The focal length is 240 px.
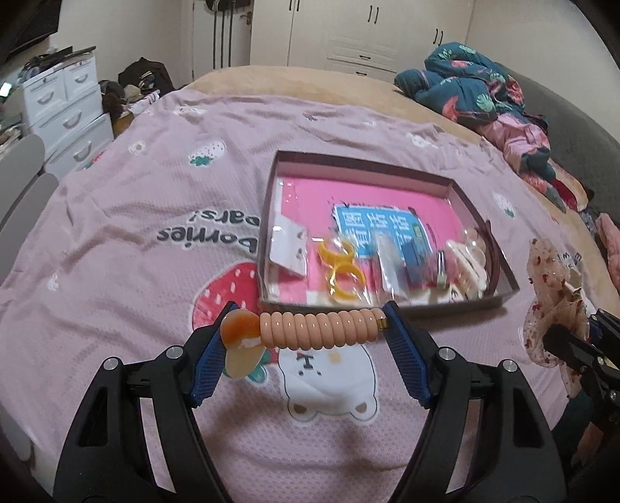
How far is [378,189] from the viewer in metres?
0.344

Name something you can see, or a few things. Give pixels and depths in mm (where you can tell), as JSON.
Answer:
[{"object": "pink strawberry-print blanket", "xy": [136, 240], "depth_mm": 217}, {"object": "peach spiral coil hair tie", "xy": [320, 329]}, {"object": "shallow box", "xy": [429, 205], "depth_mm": 342}, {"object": "orange charm", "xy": [240, 337], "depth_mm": 93}]

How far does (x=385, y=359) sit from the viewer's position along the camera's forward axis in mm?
179

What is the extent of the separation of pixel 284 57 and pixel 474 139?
2.092 m

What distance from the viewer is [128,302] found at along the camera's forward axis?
0.550 ft

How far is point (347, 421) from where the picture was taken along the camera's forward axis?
0.140 meters

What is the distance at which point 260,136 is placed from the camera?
1.267 ft

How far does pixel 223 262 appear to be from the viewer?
8.70 inches

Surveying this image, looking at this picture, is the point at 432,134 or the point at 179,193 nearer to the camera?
the point at 179,193

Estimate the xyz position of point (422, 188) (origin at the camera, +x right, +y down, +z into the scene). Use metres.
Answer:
(0.187, -0.096, 0.357)

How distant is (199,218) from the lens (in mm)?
245

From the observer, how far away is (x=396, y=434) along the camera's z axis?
13.3 cm

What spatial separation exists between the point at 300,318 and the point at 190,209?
21.2 cm

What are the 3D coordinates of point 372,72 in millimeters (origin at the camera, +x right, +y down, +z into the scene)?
(684, -1894, 2027)

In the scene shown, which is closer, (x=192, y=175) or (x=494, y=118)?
(x=192, y=175)

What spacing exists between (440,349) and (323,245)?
0.173 metres

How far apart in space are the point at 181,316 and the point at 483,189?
0.571 metres

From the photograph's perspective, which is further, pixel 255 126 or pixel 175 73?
pixel 175 73
